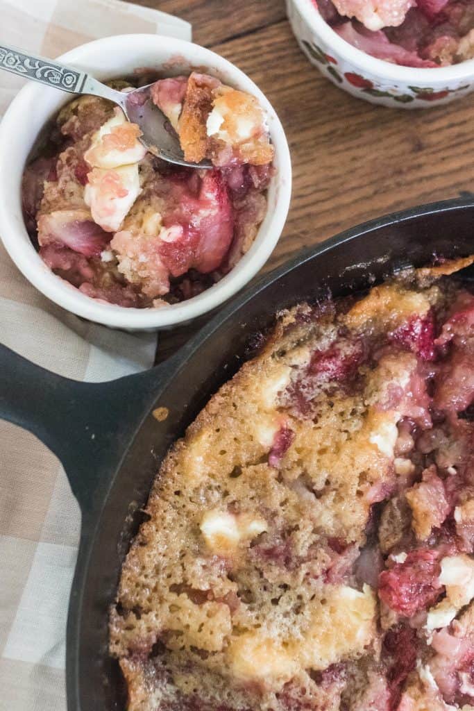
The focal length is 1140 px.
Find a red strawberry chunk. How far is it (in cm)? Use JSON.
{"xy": [198, 226], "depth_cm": 34.3}
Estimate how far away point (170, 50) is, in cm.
35.1
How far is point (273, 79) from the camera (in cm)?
38.6
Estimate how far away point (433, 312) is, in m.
0.353
